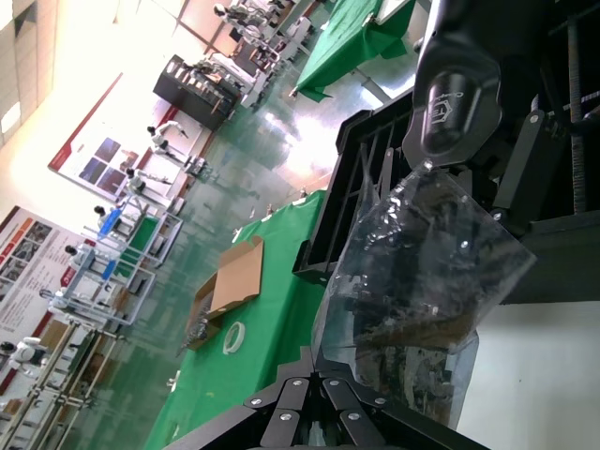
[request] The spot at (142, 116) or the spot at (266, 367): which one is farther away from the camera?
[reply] The spot at (142, 116) is the more distant one.
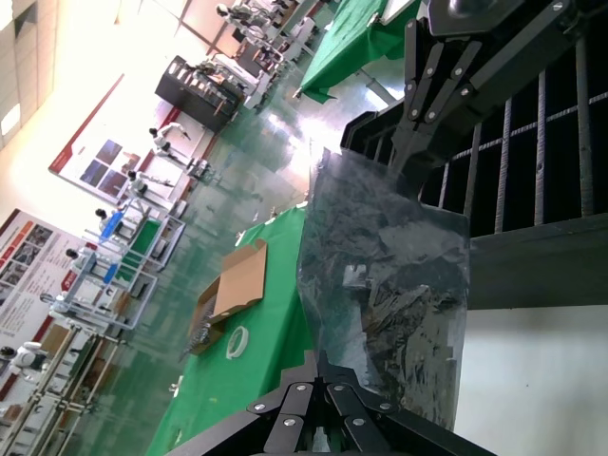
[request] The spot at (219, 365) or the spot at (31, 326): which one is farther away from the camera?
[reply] The spot at (31, 326) is the more distant one.
